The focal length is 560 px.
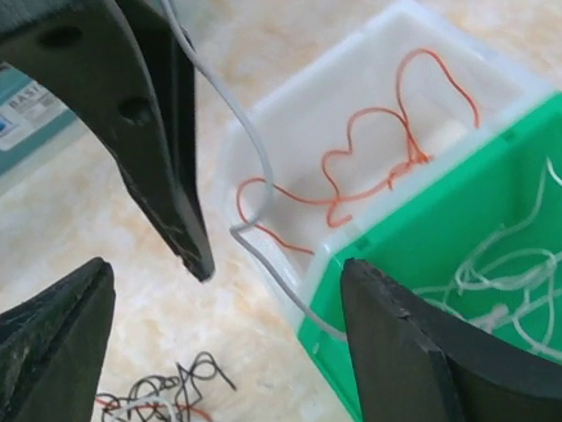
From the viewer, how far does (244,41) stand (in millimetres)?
509

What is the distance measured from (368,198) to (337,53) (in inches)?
3.82

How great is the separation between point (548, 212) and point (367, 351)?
0.750 feet

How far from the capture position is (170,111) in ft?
0.52

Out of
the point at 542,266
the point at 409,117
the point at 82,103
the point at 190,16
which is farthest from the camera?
the point at 190,16

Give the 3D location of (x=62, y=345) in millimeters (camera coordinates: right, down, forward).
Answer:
(-41, 25, 102)

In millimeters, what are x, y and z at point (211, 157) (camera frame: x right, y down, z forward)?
(-57, -44, 450)

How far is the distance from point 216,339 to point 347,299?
24.0 cm

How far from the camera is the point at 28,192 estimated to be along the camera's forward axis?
0.51 m

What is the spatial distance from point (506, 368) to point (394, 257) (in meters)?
0.21

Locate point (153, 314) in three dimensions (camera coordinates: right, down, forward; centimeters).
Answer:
(-9.2, 7.4, 39.4)

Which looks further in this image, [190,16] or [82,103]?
[190,16]

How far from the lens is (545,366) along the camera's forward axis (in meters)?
0.08

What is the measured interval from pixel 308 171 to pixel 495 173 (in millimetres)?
145

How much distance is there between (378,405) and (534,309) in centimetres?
22.1

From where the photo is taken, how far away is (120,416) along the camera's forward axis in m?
0.36

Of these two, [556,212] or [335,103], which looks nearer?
[556,212]

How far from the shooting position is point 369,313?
121mm

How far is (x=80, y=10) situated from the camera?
3.40 inches

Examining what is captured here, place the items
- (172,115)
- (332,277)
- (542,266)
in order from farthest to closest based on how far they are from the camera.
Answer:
(542,266)
(332,277)
(172,115)

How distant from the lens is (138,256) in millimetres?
426

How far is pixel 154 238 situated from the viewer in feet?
1.40

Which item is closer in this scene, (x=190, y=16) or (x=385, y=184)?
(x=385, y=184)
